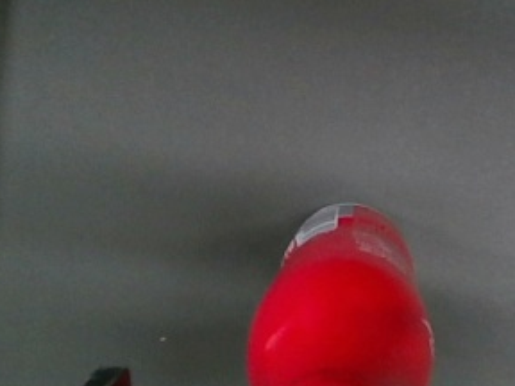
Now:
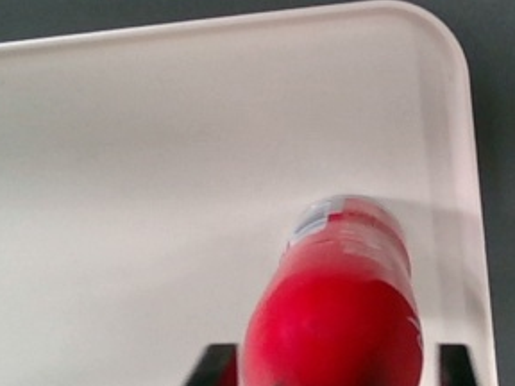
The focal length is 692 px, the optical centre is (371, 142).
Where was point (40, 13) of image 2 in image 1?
out of view
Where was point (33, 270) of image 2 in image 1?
out of view
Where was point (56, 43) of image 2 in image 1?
out of view
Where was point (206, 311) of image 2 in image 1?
out of view
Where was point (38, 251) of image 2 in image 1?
out of view
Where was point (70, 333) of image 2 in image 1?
out of view
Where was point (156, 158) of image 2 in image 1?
out of view
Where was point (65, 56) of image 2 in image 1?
out of view
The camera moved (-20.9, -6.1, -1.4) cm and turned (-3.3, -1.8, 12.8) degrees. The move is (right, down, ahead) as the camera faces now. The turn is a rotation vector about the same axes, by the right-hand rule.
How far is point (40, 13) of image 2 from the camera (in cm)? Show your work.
Same point in image 1: out of view, so can't triangulate
Depth by eye ≈ 28.2 cm
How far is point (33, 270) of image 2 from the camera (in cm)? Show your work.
Same point in image 1: out of view, so can't triangulate
Depth by eye ≈ 29.3 cm
